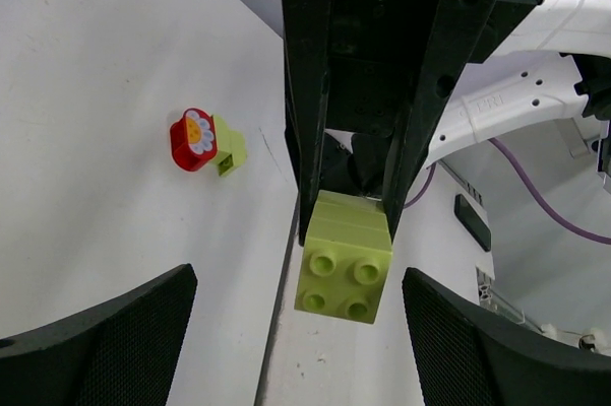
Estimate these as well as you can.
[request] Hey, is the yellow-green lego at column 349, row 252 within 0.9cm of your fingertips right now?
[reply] Nope
